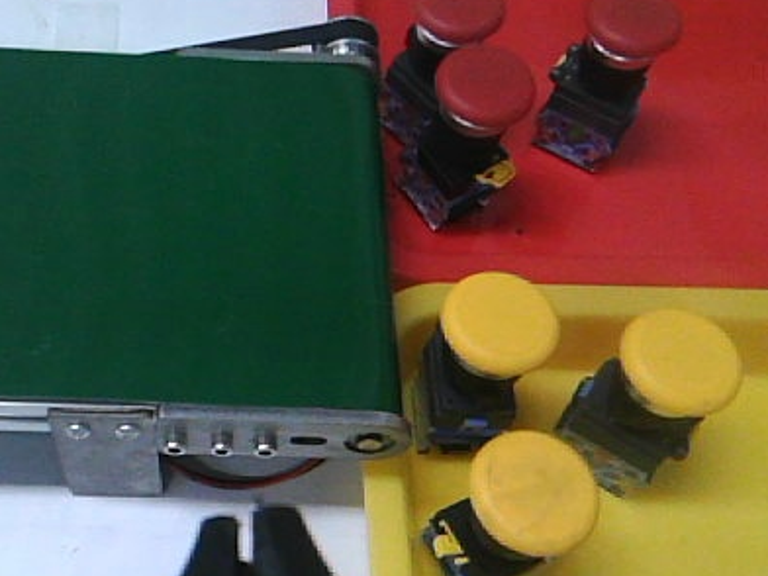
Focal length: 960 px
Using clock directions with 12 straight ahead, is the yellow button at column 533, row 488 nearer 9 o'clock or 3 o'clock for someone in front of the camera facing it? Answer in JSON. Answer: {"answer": "9 o'clock"}
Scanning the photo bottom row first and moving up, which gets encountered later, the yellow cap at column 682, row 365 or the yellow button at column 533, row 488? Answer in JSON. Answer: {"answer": "the yellow cap"}
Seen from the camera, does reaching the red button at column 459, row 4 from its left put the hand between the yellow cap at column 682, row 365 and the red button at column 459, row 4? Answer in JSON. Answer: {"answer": "no"}
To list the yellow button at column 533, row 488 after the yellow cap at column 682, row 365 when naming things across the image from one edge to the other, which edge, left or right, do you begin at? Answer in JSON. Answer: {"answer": "right"}
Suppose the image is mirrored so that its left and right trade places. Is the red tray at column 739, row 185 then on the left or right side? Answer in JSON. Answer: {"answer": "left"}
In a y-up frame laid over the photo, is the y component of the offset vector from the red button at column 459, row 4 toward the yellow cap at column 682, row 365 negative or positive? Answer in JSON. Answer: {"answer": "negative"}
